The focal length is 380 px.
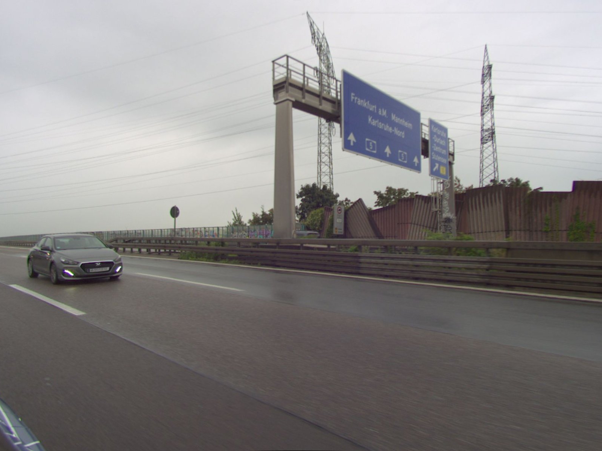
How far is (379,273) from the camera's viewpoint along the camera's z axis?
459 inches

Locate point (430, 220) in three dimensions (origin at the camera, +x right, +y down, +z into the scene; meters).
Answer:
(11.40, -0.44, 33.14)

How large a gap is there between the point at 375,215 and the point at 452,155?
937cm

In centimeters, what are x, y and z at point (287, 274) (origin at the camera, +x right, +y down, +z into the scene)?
(-48, 172, 1344)

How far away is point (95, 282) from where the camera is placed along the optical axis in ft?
36.4

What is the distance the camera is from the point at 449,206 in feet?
101

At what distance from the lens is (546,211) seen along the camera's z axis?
27297mm

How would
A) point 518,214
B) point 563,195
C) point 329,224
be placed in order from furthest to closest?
point 329,224
point 518,214
point 563,195

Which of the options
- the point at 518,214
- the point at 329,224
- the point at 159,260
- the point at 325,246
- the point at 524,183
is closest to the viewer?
the point at 325,246

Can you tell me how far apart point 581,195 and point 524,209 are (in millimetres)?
3519

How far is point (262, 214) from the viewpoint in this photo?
57144 millimetres

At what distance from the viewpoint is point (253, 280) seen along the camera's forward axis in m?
11.1

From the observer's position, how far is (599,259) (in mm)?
8047

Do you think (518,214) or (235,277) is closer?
(235,277)

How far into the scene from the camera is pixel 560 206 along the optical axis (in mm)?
26703

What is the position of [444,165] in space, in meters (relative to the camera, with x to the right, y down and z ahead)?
(11.00, -4.48, 28.81)

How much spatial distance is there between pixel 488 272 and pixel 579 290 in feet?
6.19

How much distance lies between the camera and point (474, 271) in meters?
9.78

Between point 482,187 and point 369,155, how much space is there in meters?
14.3

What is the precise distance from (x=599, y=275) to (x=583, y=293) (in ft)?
1.62

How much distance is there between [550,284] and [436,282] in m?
2.67

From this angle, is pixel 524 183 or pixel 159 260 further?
pixel 524 183

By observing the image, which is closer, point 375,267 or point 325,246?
point 375,267
